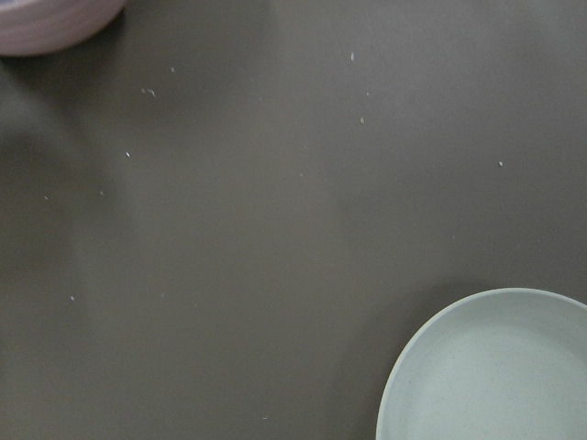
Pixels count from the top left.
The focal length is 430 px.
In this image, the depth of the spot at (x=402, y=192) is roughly 32.3 cm.
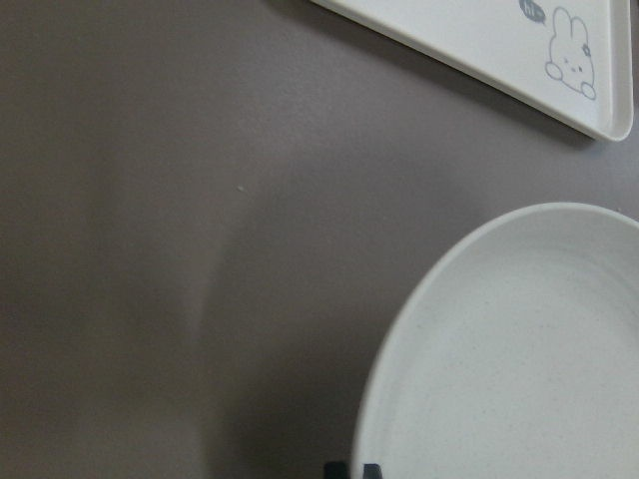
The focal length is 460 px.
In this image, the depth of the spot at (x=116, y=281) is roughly 16.9 cm.
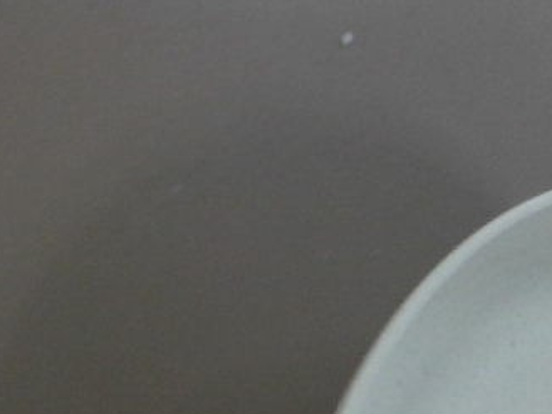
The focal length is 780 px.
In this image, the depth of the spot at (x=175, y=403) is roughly 20.0 cm.
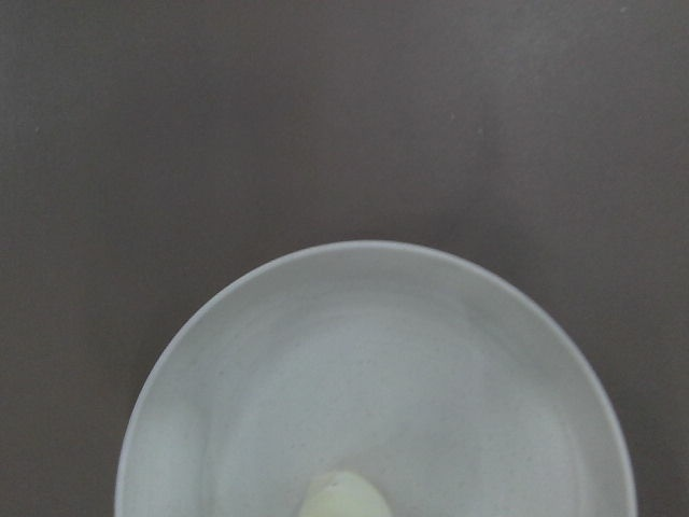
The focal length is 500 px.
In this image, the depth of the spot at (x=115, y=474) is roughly 22.9 cm.
